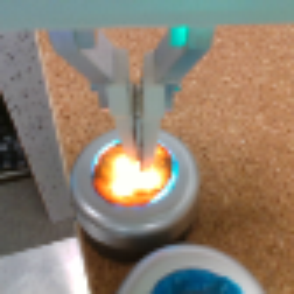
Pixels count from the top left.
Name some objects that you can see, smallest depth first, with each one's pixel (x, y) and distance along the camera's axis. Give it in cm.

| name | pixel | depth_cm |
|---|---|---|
| white bowl | [159, 264] | 15.5 |
| silver round metal container | [131, 229] | 16.9 |

